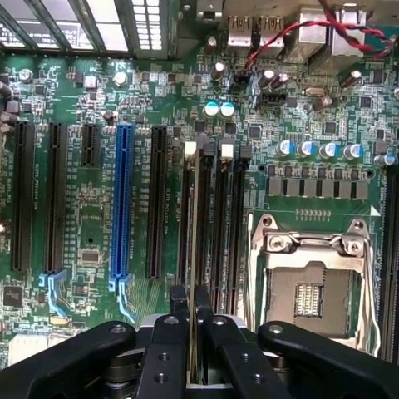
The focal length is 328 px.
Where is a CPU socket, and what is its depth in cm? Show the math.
Pixel: (316, 287)
Opposite edges: (248, 280), (372, 286)
Apparent size = sqrt((372 - 248)^2 + (286 - 280)^2) = 124 px
Real size ≈ 7.5 cm
Distance = focal length * real size / apparent size = 328 * 7.5 / 124 = 19.8 cm
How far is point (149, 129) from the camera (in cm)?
20.0
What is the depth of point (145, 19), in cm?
15.3
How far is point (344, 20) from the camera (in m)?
0.167
